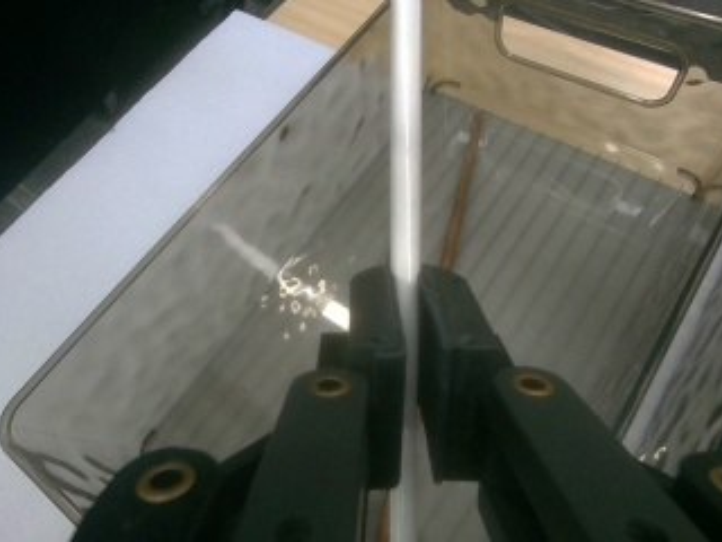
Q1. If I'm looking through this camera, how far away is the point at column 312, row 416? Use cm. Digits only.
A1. 6.3

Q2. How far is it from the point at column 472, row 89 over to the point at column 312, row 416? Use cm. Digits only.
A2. 25.4

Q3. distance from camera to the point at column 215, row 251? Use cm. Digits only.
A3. 20.0

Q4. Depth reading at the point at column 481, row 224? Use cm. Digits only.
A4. 24.0

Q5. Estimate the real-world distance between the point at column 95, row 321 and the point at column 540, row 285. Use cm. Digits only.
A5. 18.0

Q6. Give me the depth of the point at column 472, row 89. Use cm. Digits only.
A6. 27.5

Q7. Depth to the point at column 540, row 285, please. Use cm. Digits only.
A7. 22.2

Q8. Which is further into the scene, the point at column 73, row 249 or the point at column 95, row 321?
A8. point at column 73, row 249

